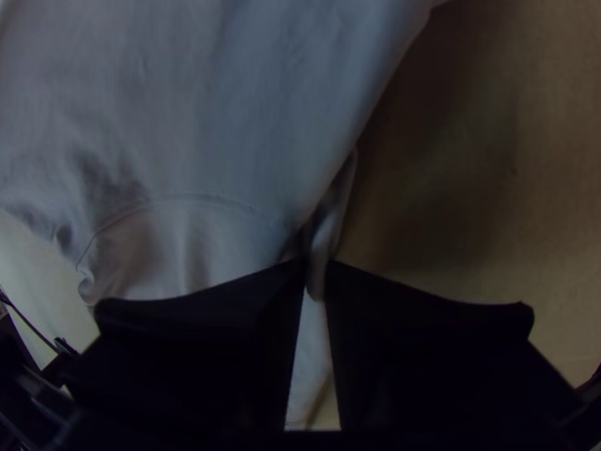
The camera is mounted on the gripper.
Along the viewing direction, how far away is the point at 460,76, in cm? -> 8.2 cm
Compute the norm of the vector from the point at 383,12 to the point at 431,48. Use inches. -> 1.0 in
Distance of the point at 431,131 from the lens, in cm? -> 9.2 cm
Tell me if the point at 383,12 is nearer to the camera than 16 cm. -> yep
